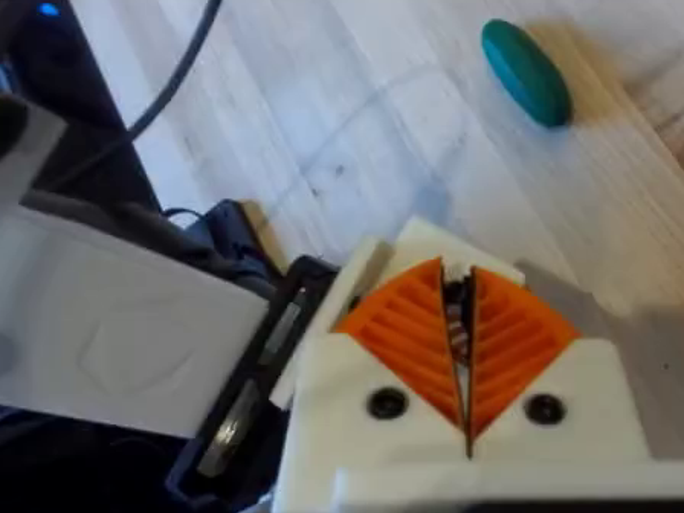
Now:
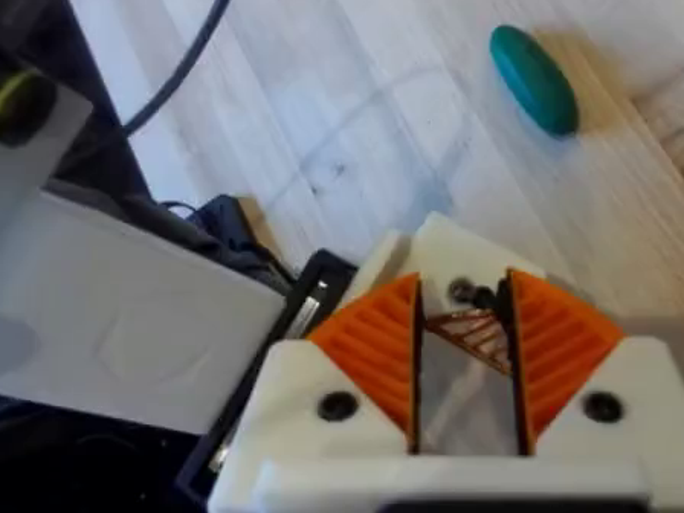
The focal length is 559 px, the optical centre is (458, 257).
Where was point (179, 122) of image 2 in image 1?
[183, 127]
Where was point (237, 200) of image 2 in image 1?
[241, 205]
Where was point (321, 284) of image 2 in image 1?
[302, 290]
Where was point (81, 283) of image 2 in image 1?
[67, 292]
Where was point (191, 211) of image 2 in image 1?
[197, 217]
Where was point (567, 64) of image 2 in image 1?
[559, 56]
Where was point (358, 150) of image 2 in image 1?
[356, 150]
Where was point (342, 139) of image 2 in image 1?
[340, 140]
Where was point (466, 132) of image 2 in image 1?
[461, 127]
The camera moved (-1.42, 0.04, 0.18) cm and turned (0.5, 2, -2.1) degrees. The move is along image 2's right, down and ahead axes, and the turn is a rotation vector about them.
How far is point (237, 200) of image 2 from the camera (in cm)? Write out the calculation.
Match in image 1: (241, 205)
Lens distortion: small
Corrected for the turn = (241, 205) rotated by (-0.5, -2, 2.1) degrees = (220, 201)
Disparity in x = 220 - 237 = -17 px
Pixels from centre = 220 - 458 = -238 px
Depth = (focal length * move right - pixels from centre * move ahead) / disparity = (559 * (-1.42) - (-238) * 0.18) / (-17) = (-793.78 - (-42.84)) / (-17) = -750.94 / (-17) = 44.2 cm
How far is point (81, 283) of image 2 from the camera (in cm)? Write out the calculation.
Match in image 1: (67, 292)
Lens distortion: small
Corrected for the turn = (67, 292) rotated by (-0.5, -2, 2.1) degrees = (36, 283)
Disparity in x = 36 - 81 = -45 px
Pixels from centre = 36 - 458 = -422 px
Depth = (focal length * move right - pixels from centre * move ahead) / disparity = (559 * (-1.42) - (-422) * 0.18) / (-45) = (-793.78 - (-75.96)) / (-45) = -717.82 / (-45) = 16.0 cm
